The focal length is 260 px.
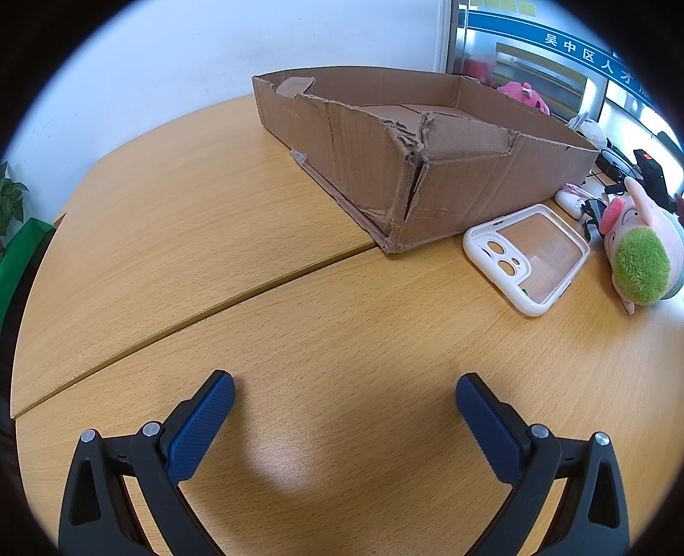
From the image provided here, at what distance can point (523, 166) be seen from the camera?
0.456 feet

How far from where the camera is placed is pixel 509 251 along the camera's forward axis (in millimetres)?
171

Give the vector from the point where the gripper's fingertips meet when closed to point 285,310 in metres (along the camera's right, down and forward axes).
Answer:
(-0.033, -0.027, 0.017)

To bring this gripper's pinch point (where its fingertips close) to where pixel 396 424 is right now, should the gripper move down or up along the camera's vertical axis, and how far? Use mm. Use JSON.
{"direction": "down", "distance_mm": 25}

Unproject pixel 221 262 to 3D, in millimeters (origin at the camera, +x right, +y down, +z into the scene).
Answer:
(-85, -23, 168)

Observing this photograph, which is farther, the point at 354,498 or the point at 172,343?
the point at 172,343

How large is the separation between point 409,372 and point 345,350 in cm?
3.5

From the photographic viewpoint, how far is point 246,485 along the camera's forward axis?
0.092m

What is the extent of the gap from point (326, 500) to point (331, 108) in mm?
212

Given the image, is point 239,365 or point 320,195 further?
point 320,195

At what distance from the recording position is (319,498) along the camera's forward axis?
0.090 metres

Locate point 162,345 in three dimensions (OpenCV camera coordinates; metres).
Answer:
(-0.111, 0.030, 0.132)

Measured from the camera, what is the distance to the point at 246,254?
0.172m

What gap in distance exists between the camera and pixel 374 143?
118mm

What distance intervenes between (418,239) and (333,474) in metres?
0.142

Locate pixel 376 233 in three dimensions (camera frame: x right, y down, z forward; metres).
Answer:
(0.023, -0.042, 0.173)

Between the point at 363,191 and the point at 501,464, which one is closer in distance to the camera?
the point at 501,464

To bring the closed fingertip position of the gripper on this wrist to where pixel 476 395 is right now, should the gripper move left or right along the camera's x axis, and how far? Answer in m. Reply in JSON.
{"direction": "right", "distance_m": 0.053}

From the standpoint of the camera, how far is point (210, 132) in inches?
14.30

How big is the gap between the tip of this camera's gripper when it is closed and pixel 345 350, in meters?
0.007

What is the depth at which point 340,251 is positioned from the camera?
6.83 inches

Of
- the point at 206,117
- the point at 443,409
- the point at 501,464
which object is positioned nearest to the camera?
the point at 501,464

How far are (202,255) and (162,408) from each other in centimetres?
11.1

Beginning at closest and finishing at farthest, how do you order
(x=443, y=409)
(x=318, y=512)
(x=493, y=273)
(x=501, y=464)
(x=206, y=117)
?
1. (x=501, y=464)
2. (x=318, y=512)
3. (x=443, y=409)
4. (x=493, y=273)
5. (x=206, y=117)

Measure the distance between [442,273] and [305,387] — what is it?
0.362ft

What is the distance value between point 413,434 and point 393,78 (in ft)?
1.657

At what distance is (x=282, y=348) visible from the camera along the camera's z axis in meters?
0.134
